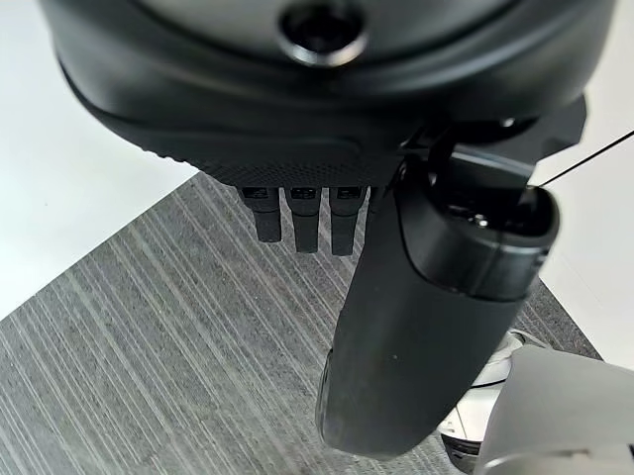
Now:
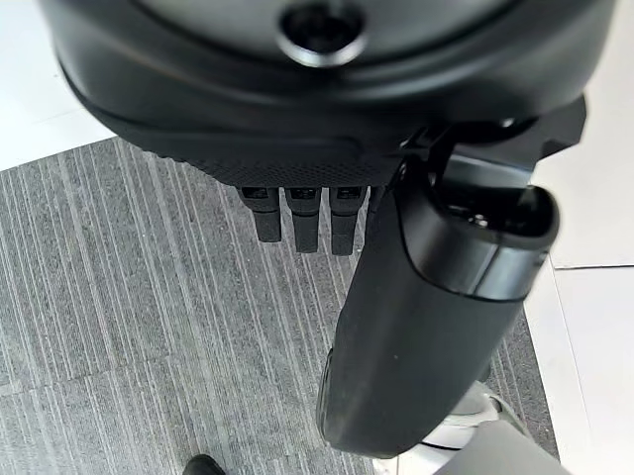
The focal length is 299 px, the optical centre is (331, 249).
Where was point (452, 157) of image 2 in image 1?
on the gripper
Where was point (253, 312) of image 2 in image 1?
[277, 342]
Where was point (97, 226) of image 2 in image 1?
[118, 318]
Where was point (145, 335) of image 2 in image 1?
[191, 399]
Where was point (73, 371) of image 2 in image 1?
[140, 456]
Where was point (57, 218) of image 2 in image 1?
[82, 325]
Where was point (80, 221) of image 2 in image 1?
[102, 320]
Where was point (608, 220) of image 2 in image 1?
hidden
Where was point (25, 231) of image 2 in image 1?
[58, 347]
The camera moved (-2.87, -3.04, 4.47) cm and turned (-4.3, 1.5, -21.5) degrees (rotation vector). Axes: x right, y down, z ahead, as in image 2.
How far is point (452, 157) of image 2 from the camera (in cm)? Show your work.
Same point in image 1: it moves with the camera, so can't triangulate
Estimated depth ≈ 5.2 cm
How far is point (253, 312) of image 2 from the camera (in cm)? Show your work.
Same point in image 1: (277, 342)
Lens distortion: small
Corrected for the turn = (277, 342) rotated by (4.3, -1.5, 21.5) degrees = (244, 292)
Shift in y = 292 - 312 = -20 px
Pixels from centre = 292 - 249 = 43 px
Depth = (focal length × move down - pixels from centre × move ahead) / shift = (299 × (-3.04) - 43 × 4.47) / (-20) = (-908.96 - 192.21) / (-20) = -1101.17 / (-20) = 55.1 cm
